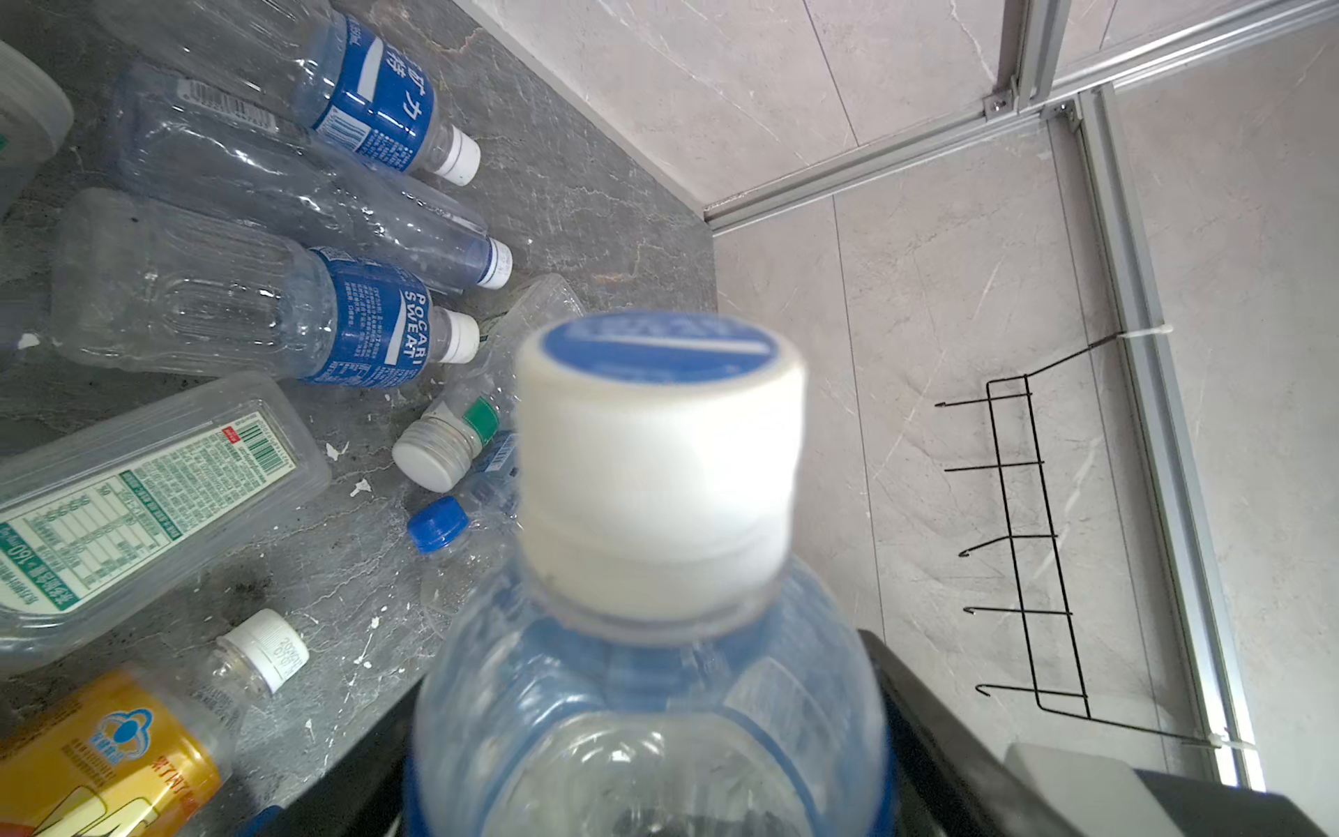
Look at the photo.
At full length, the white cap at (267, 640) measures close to 0.029 m.
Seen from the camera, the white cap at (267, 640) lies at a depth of 0.195 m.
